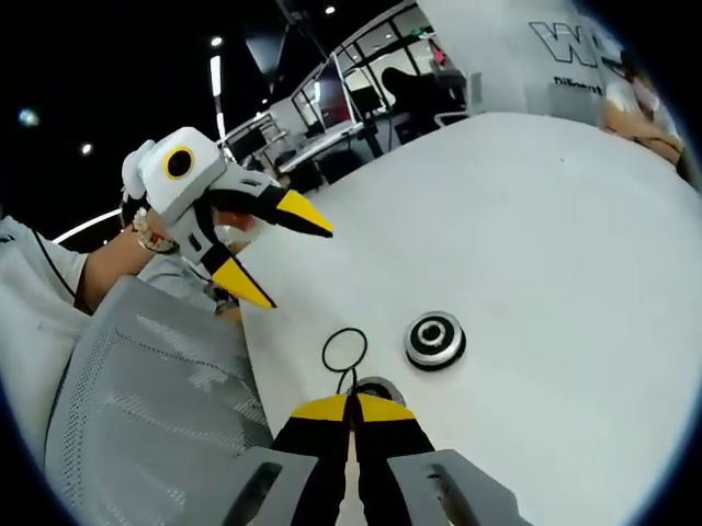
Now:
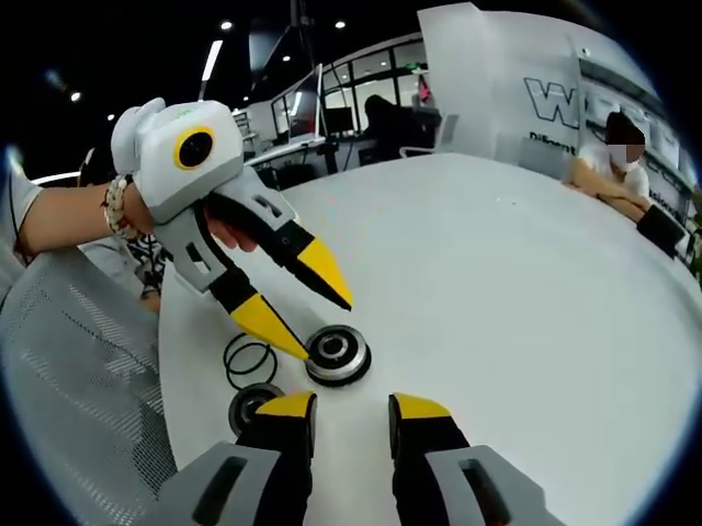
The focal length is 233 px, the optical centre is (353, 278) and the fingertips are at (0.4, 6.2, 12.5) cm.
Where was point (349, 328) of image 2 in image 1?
[443, 313]
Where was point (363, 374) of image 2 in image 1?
[459, 357]
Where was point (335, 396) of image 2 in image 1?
[435, 381]
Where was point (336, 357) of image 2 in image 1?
[435, 343]
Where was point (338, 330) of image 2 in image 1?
[434, 316]
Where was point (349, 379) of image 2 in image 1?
[447, 363]
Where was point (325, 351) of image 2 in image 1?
[424, 338]
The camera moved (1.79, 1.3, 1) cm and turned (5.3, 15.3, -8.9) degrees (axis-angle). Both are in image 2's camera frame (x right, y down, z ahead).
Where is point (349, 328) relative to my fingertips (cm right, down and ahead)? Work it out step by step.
Same point in image 1: (443, 313)
Lens distortion: too large to triangulate
Depth by eye ≈ 15.5 cm
Right of the camera = (x - centre x) * depth / focal length = (349 - 353) * 15.5 / 233 = -0.3 cm
Down from the camera = (y - centre y) * depth / focal length = (328 - 278) * 15.5 / 233 = 3.3 cm
From the fingertips = (right, down, depth) - fingertips = (-0.3, 3.3, 15.5) - (0.4, 6.2, 12.5) = (-0.7, -2.9, 3.0) cm
Between the fingers? no
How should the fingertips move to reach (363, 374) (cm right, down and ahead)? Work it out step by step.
Same point in image 1: (459, 357)
Lens distortion: too large to triangulate
Depth by eye ≈ 13.7 cm
Right of the camera ≈ 0.6 cm
Down from the camera ≈ 6.0 cm
From the fingertips = (right, down, depth) - fingertips = (0.6, 6.0, 13.7) - (0.4, 6.2, 12.5) = (0.2, -0.2, 1.2) cm
Between the fingers? maybe
